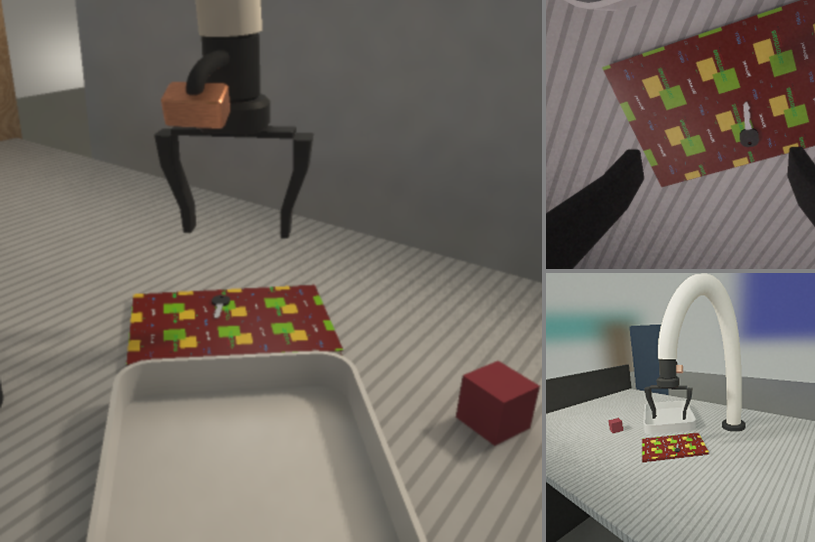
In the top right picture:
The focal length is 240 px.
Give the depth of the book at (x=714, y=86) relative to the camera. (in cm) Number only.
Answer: 22.5
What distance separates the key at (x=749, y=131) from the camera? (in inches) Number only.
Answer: 9.2
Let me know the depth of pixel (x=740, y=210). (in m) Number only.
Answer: 0.293
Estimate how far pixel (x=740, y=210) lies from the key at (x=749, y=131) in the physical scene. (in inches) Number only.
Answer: 4.4
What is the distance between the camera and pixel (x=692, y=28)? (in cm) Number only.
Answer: 21.4
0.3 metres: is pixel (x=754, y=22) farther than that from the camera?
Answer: nope
